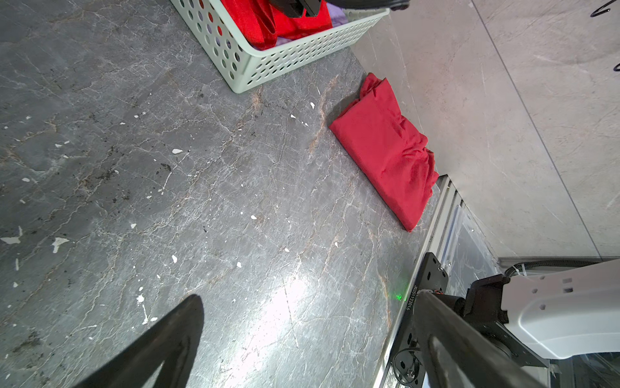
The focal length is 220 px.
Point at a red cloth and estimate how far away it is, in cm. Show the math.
Pixel: (382, 140)
Endpoints: (355, 100), (429, 198)
Span in pixels = sqrt((429 - 355)^2 + (198 - 100)^2) = 123 px
Real span ≈ 22.2 cm
Depth = focal length * real span / span in pixels = 220 * 22.2 / 123 = 39.7 cm
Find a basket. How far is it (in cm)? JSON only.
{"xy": [248, 66], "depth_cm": 24.0}
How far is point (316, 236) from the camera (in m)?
0.302
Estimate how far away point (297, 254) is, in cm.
28.0
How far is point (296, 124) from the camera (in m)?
0.331
